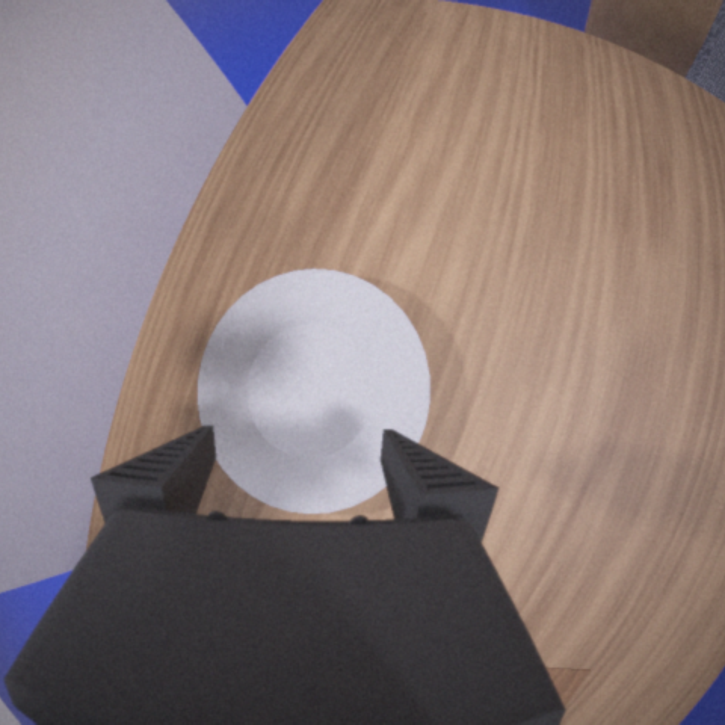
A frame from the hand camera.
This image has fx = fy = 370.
Work out where to send the fingers, relative to themselves, to reach point (x=355, y=304).
[A] 0.031 m left, 0.045 m up, 0.086 m forward
[B] 0.031 m right, 0.045 m up, 0.086 m forward
[C] 0.031 m left, 0.045 m down, 0.086 m forward
[D] 0.031 m right, 0.045 m down, 0.086 m forward
B
how far ahead of the gripper tips is the plate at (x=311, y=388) along its axis
[A] 0.083 m
[B] 0.053 m
A
left or right to line up w/ point (x=503, y=405)?
[A] left
[B] right
B
